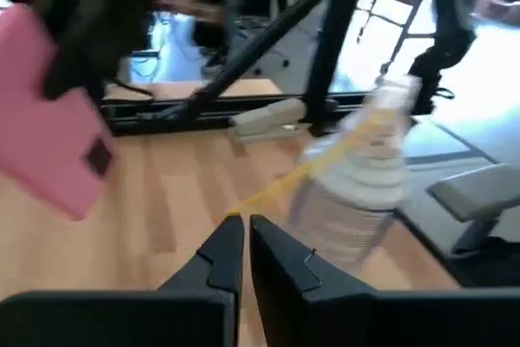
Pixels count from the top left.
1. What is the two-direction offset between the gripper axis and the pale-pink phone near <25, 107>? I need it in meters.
It's 0.115 m to the left and 0.033 m up.
